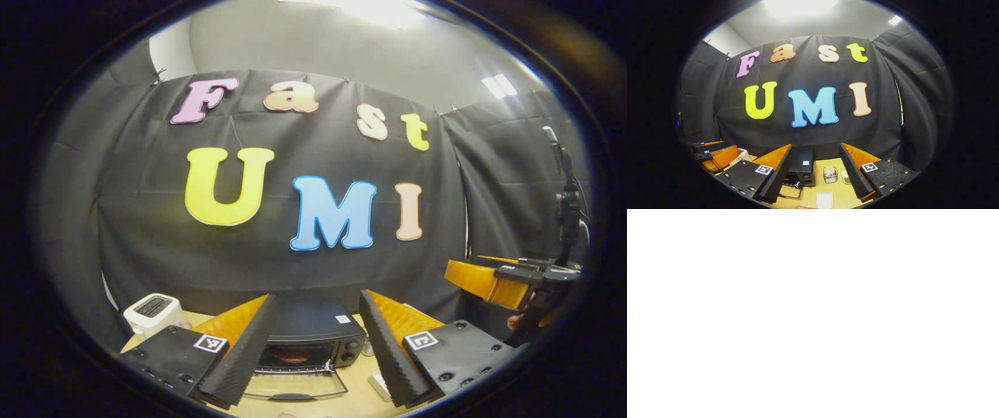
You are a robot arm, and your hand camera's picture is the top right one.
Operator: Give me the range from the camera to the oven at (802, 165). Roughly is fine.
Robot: 36 centimeters
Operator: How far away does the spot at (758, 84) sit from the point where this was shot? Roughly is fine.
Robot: 64 centimeters
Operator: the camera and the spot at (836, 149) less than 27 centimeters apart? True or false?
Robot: false
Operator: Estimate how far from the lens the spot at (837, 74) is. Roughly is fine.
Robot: 66 centimeters
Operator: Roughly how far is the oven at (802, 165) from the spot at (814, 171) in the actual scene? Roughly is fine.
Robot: 8 centimeters
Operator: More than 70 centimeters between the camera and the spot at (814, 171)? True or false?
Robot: false
